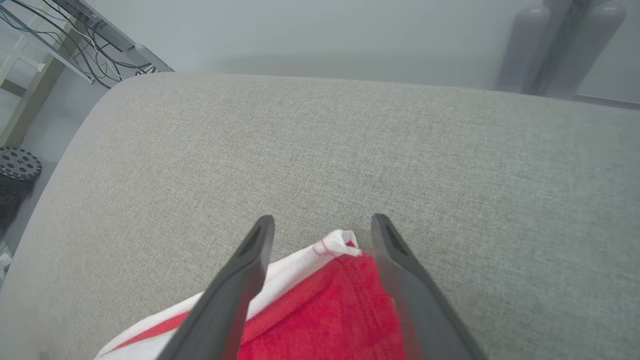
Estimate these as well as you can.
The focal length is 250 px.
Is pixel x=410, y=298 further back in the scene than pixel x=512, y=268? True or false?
false
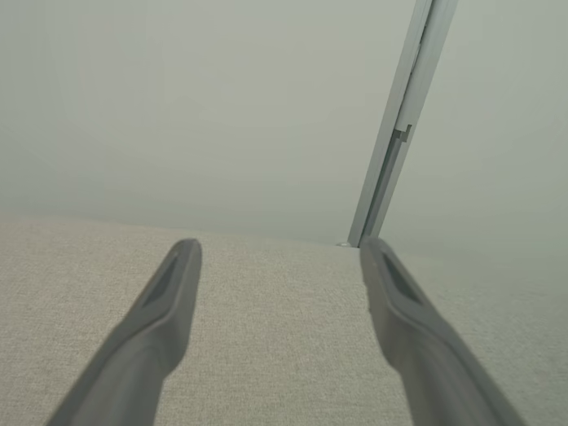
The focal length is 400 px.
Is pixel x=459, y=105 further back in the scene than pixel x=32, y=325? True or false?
true
